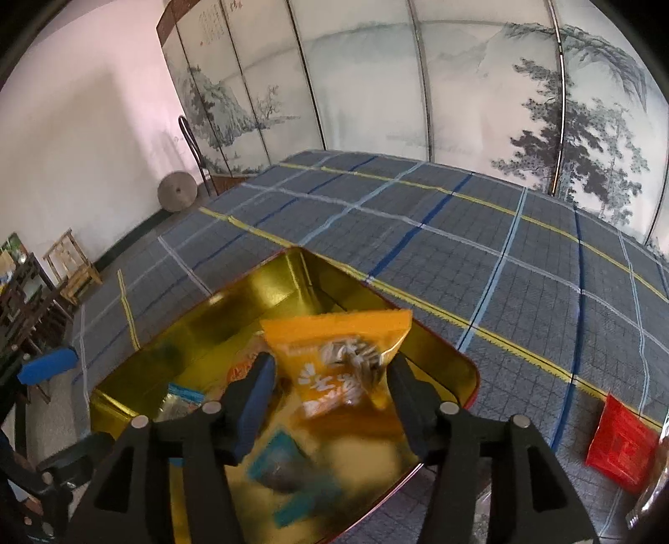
1. Of the surface at [168, 193] and the orange sunflower-seed packet at [339, 356], which lies nearer to the camera? Tell me briefly.
It looks like the orange sunflower-seed packet at [339, 356] is nearer.
2. Estimate the real-world distance between the orange sunflower-seed packet at [339, 356] and the gold tin at [456, 364]. Tell me briefly.
Around 64 mm, point to point.
3. Farther one, the surface at [471, 227] or the surface at [432, 481]? Tell me briefly.
The surface at [471, 227] is further away.
4. Report the point-to-point distance between the surface at [432, 481] and the surface at [471, 227]. Tell me briefly.
270 mm
5. How far is the gold tin at [456, 364] from where the picture was taken? Tell me briefly.
121 mm.
6. Which is closer to where the photo was taken from, the surface at [289, 353] or the surface at [165, 134]? Tell me briefly.
The surface at [289, 353], it seems.
